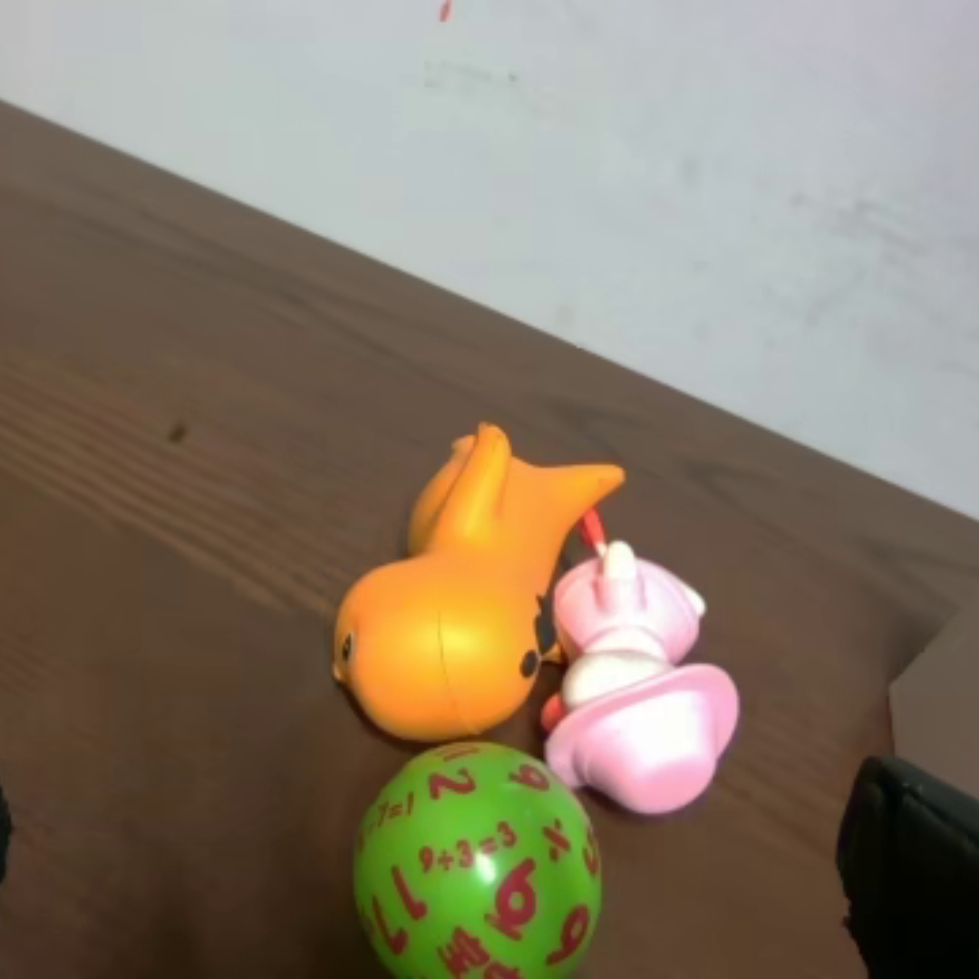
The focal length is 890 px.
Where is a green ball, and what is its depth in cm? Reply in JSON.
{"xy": [477, 860], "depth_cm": 21.3}
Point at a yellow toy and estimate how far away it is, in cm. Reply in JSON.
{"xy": [436, 664], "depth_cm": 27.5}
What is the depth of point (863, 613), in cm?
46.0
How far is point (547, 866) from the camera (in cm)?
21.5
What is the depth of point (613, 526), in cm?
45.6
